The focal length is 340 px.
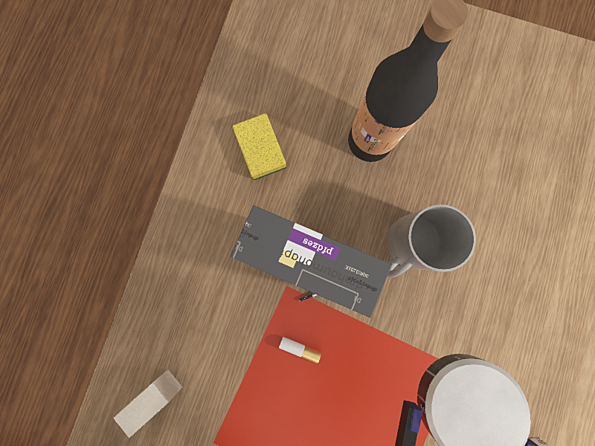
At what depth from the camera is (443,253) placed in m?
0.526

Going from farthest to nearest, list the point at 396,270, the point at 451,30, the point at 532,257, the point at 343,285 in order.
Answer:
the point at 532,257, the point at 396,270, the point at 343,285, the point at 451,30

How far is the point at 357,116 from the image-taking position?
48.4 cm

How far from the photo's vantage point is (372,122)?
43.1 centimetres

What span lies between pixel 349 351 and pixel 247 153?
35.6 cm

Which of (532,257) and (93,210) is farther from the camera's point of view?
(93,210)

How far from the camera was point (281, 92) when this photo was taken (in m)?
0.582

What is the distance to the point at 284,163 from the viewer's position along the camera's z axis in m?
0.542

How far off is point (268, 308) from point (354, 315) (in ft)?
0.452

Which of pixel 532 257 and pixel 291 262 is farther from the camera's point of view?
pixel 532 257

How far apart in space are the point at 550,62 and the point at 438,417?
622mm

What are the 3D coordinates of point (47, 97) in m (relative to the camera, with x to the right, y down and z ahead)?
(-1.058, -0.534, 1.435)

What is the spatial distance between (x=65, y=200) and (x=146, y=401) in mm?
1225

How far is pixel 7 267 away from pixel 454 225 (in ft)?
5.433

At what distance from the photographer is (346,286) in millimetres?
341

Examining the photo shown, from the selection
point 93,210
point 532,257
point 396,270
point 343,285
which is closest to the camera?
point 343,285

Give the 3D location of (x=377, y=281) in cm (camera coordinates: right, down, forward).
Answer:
(8.1, 5.9, 34.2)

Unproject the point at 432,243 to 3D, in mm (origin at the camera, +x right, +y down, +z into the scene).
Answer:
(220, 33, 551)

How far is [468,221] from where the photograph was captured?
1.466 feet

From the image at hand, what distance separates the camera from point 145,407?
1.559ft

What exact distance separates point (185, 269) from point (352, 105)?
0.393m

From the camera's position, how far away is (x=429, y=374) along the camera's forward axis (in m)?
0.306
